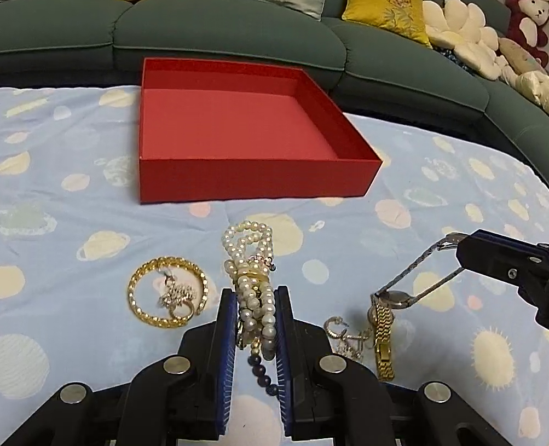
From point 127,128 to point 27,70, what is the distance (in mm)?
769

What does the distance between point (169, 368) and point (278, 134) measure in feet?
1.25

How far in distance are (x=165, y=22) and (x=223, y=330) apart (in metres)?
0.98

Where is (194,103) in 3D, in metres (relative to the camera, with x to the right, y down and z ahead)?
(-0.107, -0.161, 0.429)

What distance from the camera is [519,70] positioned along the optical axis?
1374 millimetres

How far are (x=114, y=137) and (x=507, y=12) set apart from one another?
2.41 m

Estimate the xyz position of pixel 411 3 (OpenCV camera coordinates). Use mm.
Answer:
(634, -983, 1205)

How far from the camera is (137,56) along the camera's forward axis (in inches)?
32.04

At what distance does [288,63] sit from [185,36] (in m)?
0.31

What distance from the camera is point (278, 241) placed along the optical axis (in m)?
0.29

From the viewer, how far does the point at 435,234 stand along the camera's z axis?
0.36 m

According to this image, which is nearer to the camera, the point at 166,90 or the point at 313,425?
the point at 313,425

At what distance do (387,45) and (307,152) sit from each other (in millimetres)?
921

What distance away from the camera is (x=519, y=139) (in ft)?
3.27

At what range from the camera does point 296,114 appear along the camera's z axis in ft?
1.56

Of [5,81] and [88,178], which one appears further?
[5,81]

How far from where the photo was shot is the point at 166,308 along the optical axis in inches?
8.91

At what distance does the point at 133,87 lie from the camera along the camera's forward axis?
0.43 meters

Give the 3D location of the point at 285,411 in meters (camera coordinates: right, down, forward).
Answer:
(0.003, 0.042, 0.068)

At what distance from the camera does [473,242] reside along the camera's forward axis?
16.3cm

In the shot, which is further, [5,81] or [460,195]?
[5,81]

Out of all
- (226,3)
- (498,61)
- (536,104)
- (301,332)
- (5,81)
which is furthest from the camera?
(498,61)

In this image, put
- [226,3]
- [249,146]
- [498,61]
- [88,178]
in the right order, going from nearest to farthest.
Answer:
[88,178] → [249,146] → [226,3] → [498,61]
